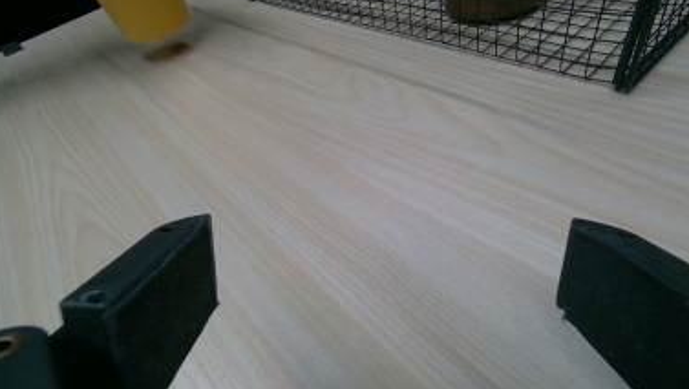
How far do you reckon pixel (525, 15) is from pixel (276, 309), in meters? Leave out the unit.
0.25
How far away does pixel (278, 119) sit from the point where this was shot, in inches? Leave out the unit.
10
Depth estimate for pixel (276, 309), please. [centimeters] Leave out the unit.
15
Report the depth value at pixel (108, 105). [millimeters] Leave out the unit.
320
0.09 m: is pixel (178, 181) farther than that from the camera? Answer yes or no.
yes
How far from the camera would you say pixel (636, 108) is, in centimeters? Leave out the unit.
19
